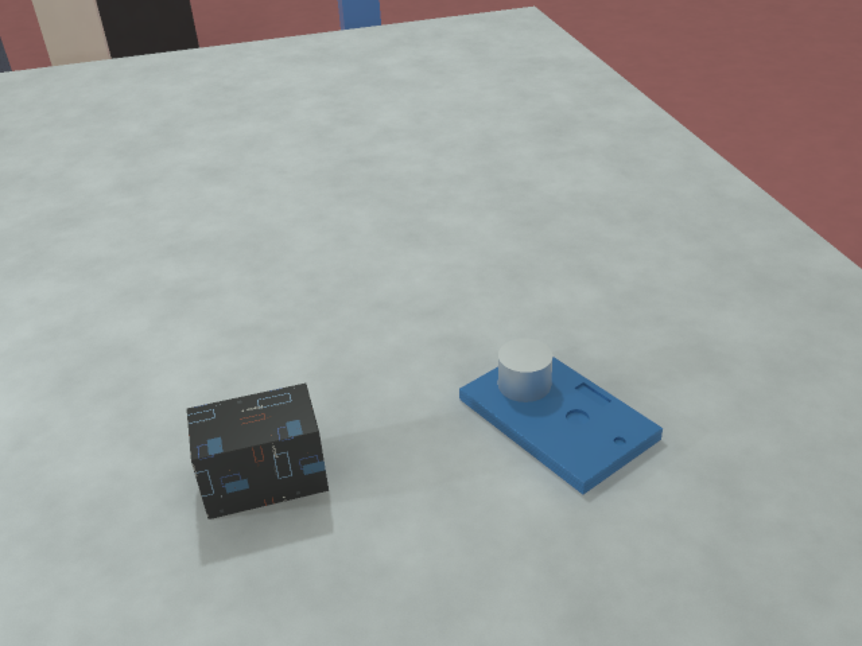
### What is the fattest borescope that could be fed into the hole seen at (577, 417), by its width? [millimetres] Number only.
18

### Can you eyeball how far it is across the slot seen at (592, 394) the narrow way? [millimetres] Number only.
11

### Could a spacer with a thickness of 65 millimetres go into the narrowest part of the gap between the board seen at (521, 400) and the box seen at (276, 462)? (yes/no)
Yes.

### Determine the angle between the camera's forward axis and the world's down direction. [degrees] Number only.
54

